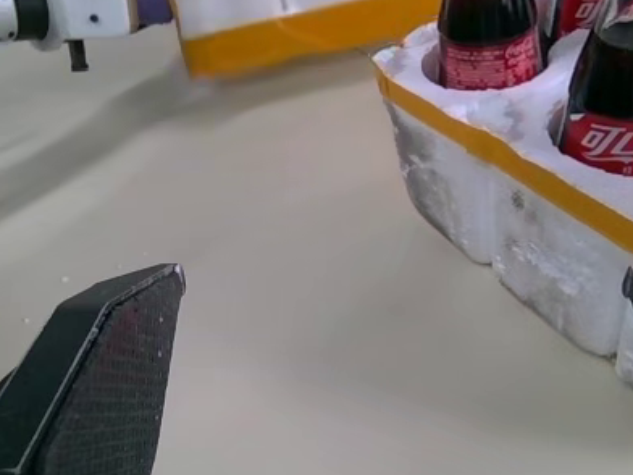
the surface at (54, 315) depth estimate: 3.0 inches
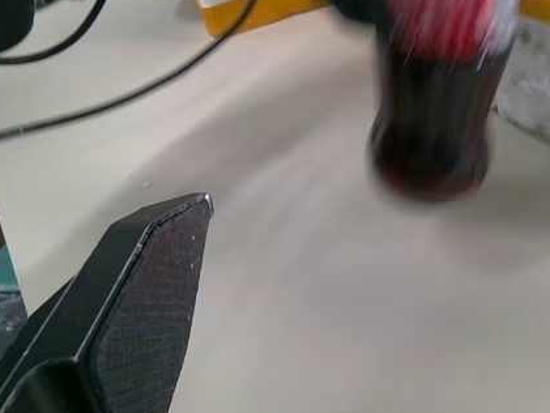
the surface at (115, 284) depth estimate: 2.7 inches
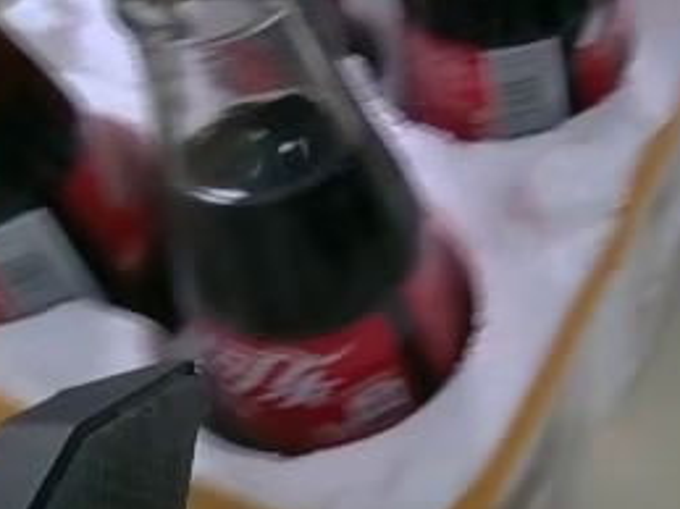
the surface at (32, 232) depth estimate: 8.3 inches
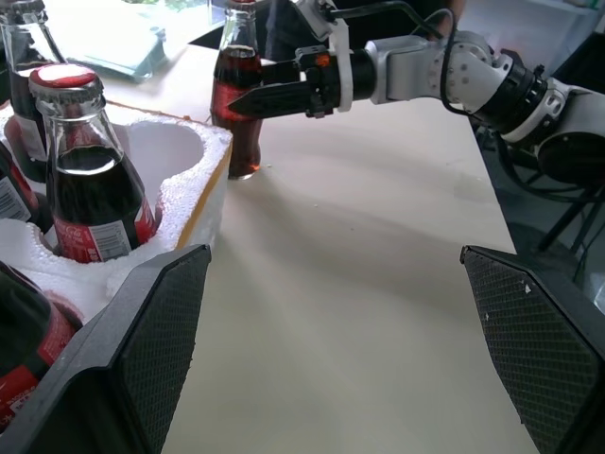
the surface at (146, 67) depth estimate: 21.6 inches
